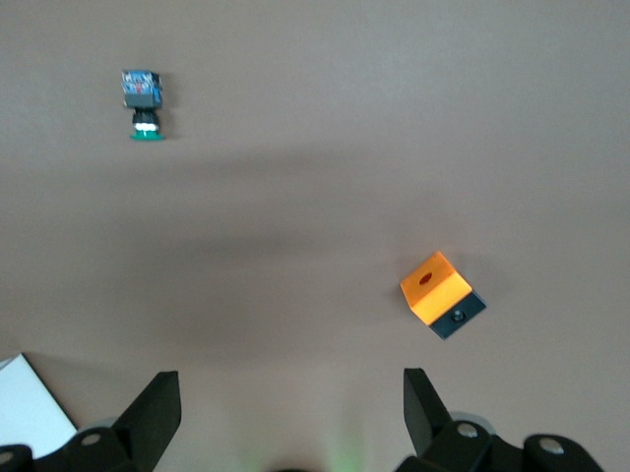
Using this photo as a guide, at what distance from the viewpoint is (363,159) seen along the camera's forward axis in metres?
0.486

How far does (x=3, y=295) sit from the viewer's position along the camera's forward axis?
0.557 meters

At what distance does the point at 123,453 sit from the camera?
0.099 m

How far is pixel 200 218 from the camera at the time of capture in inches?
20.29

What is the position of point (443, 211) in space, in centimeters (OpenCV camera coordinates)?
(16.8, -3.4, 50.6)

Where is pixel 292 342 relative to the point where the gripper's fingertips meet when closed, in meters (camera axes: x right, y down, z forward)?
(-0.026, 0.099, 0.411)

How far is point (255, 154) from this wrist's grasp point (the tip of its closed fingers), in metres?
0.370

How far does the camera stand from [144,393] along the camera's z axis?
0.442 feet

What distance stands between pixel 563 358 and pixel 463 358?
0.500 feet

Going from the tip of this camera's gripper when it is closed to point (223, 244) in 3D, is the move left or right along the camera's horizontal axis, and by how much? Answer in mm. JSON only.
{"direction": "left", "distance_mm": 118}

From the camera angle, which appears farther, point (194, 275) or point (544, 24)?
point (194, 275)

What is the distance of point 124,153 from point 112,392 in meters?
0.387

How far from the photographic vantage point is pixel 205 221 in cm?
51.7

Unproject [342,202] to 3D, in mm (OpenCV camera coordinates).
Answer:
(33, -47, 505)

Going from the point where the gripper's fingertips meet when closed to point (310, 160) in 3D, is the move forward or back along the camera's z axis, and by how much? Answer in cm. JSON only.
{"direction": "forward", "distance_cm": 32.4}

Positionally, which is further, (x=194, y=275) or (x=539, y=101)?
(x=194, y=275)

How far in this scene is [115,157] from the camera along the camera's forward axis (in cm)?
49.2

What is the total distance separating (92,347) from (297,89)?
49.2 cm

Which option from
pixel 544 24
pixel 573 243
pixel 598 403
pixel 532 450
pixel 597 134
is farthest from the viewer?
pixel 598 403

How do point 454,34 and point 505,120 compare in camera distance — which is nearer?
point 454,34

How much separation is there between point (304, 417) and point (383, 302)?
24.2 cm

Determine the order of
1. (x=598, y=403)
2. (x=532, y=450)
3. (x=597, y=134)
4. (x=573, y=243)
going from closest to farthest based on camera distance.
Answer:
(x=532, y=450) < (x=597, y=134) < (x=573, y=243) < (x=598, y=403)

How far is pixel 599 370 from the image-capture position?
0.580 meters

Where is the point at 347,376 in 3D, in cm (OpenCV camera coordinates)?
(4.8, 21.6, 59.2)

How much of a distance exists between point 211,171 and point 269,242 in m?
0.121

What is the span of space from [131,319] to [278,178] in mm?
309

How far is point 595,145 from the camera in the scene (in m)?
0.474
